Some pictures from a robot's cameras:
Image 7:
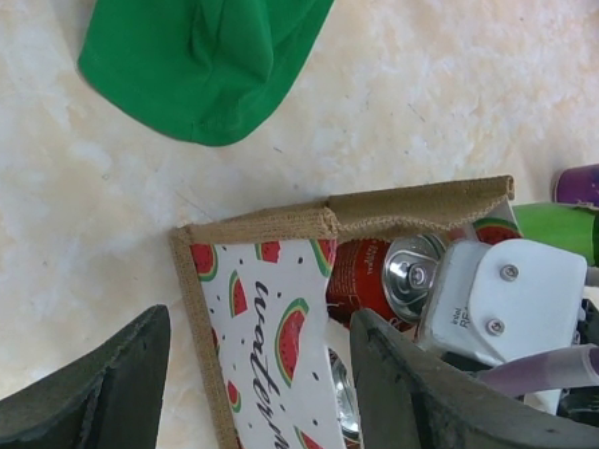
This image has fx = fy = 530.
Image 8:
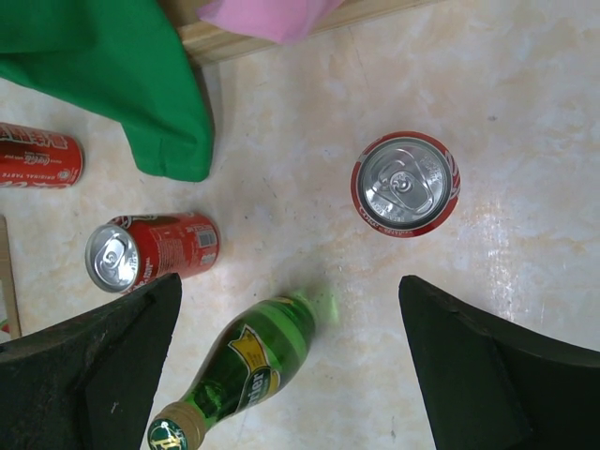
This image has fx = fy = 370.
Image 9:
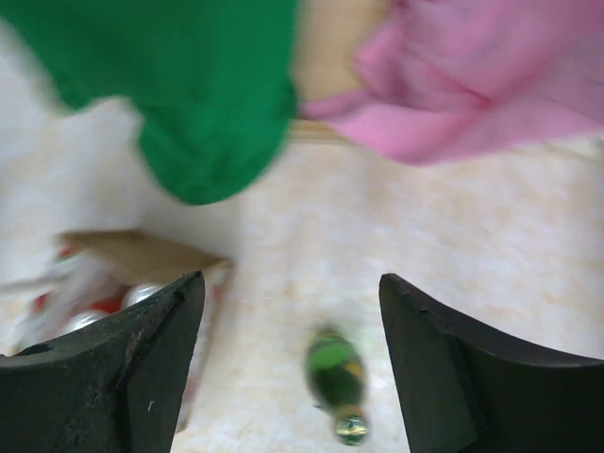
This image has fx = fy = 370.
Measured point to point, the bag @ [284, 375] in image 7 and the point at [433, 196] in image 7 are 0.123 metres apart.
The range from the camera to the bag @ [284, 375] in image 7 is 0.243 metres.
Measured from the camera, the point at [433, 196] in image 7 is 0.285 metres away.
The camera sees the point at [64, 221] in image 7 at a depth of 0.298 metres.
